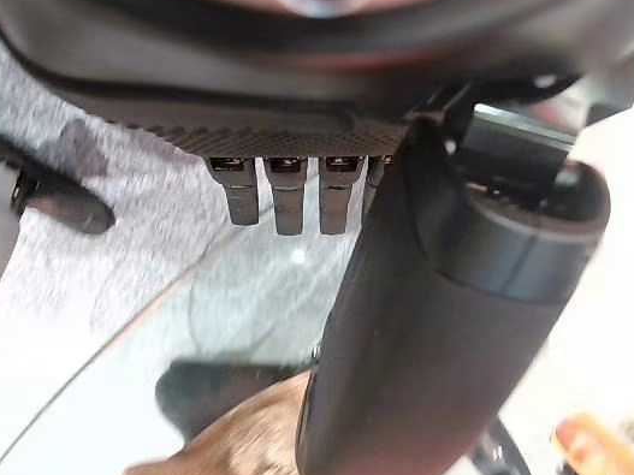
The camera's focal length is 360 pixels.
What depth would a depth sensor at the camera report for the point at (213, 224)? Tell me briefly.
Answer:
About 584 mm.
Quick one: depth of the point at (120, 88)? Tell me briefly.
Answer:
62 mm from the camera.
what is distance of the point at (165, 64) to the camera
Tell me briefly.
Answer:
58 mm from the camera.
